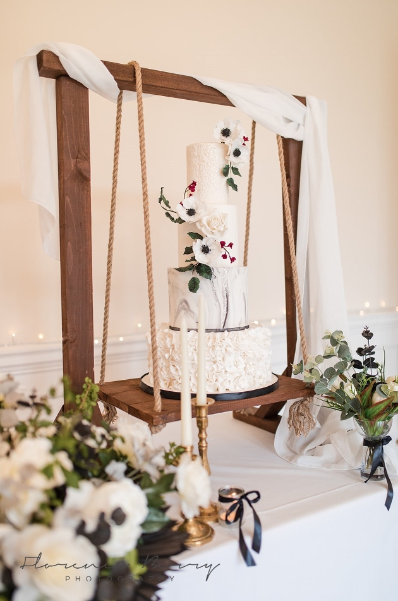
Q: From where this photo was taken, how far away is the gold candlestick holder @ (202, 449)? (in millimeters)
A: 1771 mm
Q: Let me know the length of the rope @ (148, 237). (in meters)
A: 0.826 m
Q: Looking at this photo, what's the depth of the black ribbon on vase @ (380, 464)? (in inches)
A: 77.6 in
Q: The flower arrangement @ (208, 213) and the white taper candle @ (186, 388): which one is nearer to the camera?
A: the white taper candle
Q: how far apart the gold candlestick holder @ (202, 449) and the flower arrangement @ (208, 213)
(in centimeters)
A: 60.4 cm
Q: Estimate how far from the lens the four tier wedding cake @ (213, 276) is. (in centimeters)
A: 205.0 cm
